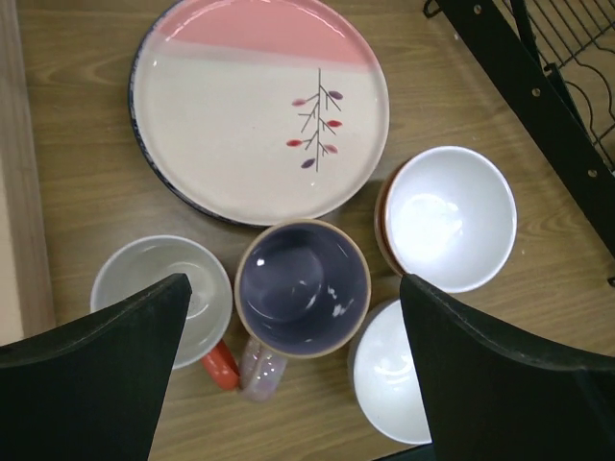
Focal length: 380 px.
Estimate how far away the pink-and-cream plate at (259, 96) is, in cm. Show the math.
True size: about 21.0 cm
Edges: (131, 112), (388, 112)
Size in the image = 388 - 131 = 257 px
Depth = focal length * true size / size in the image = 380 * 21.0 / 257 = 31.1 cm
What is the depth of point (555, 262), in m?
0.409
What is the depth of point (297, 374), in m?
0.341
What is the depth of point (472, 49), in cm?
37.6
